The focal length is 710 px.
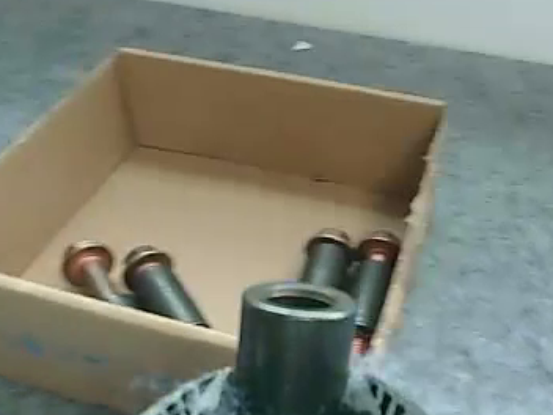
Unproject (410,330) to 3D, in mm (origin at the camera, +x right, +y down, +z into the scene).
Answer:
(51, 47, 264)

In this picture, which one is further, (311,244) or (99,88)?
(99,88)

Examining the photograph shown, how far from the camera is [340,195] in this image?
328 mm

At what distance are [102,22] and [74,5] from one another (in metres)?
0.037

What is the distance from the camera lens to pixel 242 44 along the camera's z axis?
0.451 meters

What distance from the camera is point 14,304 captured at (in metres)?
0.213

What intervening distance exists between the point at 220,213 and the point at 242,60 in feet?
0.485

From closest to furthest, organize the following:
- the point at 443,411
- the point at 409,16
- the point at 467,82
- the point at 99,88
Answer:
the point at 443,411 → the point at 99,88 → the point at 467,82 → the point at 409,16

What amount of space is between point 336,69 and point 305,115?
0.119 m

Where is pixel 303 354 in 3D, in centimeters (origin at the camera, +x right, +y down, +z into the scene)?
(0.4, 2.3, 10.8)

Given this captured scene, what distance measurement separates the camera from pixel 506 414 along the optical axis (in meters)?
0.233

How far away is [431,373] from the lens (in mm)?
248

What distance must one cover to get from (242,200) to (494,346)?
5.14 inches

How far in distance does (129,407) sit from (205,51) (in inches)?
10.59

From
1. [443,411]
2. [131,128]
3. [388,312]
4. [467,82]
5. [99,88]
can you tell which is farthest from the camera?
[467,82]

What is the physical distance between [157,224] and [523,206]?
0.166 meters

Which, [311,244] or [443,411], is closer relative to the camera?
[443,411]

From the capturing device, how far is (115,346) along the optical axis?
210mm

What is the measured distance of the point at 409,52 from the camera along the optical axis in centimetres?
44.0

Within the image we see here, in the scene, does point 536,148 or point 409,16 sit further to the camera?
point 409,16

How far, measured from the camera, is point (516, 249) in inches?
11.73

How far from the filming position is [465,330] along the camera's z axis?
0.263 m

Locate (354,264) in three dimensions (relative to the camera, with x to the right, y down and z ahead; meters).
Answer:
(0.030, 0.022, 0.274)
